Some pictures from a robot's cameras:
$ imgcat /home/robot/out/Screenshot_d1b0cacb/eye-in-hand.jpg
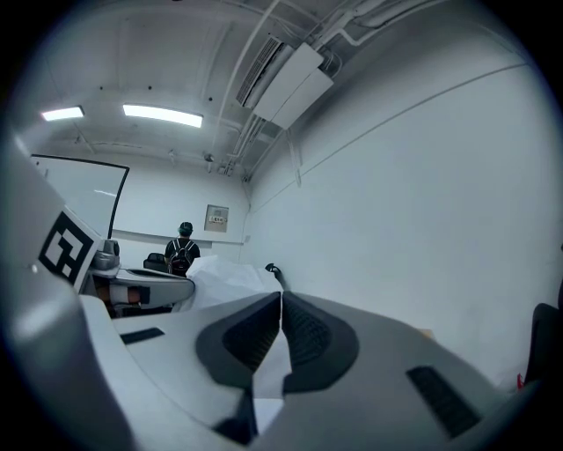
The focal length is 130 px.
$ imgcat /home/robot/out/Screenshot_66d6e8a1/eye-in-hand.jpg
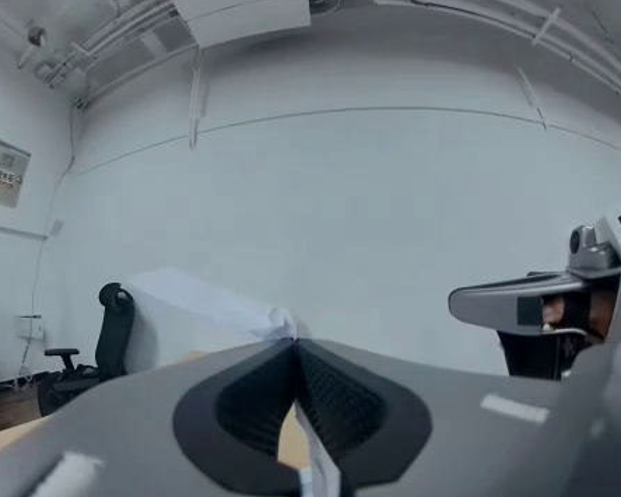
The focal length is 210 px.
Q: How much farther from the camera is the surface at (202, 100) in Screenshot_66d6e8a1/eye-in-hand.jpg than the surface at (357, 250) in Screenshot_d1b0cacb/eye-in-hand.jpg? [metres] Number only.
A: 0.42
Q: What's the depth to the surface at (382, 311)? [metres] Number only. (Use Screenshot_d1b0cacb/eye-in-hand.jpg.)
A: 0.66
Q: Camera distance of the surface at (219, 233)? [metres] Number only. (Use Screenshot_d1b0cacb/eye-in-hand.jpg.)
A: 2.72
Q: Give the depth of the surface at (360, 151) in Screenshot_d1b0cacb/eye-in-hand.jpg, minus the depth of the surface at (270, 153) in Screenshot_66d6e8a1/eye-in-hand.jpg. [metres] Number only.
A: -0.24
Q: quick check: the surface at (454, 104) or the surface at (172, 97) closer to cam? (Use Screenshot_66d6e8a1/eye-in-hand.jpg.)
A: surface at (454, 104)
